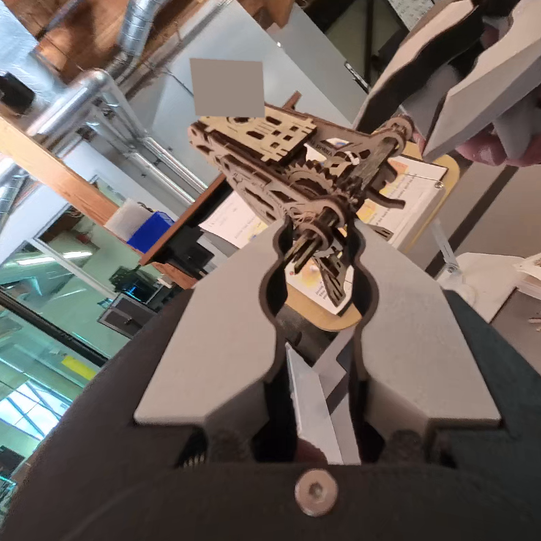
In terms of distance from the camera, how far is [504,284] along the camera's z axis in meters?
0.47

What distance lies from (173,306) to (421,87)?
0.552 ft

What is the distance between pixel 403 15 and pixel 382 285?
77.47 inches

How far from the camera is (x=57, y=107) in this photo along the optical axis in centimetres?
282.2

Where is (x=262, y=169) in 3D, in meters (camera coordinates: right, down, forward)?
(-0.002, -0.043, 0.143)

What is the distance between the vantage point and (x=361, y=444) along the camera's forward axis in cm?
48.4

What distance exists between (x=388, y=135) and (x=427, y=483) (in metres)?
0.13

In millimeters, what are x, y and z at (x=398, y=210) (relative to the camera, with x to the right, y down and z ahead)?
(197, -91, 484)

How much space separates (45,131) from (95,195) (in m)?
0.66

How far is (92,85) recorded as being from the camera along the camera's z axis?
2.85m

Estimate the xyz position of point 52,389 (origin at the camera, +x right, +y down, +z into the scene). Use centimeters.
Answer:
(-271.6, 150.3, 494.3)

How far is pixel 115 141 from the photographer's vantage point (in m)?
3.86

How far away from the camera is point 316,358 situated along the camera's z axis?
226.6cm

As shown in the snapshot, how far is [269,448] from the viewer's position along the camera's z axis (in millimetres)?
344

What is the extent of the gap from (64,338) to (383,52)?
11.088 ft

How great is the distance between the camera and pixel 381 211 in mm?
499

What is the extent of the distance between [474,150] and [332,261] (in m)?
0.13

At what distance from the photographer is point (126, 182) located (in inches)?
157.80
